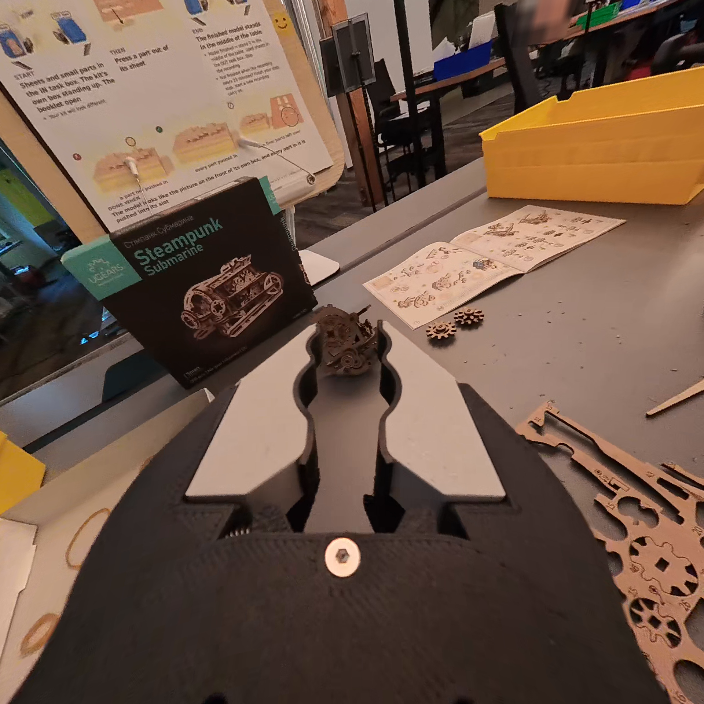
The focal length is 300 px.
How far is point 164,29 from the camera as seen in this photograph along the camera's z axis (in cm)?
31.5

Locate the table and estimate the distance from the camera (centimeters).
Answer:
(571, 350), 24.9 centimeters

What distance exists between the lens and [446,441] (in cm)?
7.5

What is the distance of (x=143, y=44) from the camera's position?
31.0 centimetres

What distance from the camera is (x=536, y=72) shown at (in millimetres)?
3335

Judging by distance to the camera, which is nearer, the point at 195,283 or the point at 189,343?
the point at 195,283

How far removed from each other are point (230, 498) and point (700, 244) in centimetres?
46.8

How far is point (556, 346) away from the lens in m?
0.256

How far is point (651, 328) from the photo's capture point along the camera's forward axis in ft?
0.796

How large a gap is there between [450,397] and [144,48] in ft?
1.545

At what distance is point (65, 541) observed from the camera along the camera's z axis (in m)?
0.244

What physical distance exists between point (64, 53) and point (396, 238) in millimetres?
439

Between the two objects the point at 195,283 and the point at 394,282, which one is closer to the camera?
the point at 195,283

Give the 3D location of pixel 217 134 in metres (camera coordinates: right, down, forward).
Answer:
(-0.159, -0.258, 0.350)

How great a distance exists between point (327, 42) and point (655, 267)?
8.194ft

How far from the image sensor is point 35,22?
27.8 cm

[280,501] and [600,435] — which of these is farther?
[600,435]

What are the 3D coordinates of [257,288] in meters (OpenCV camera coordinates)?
(-0.112, -0.076, 0.353)
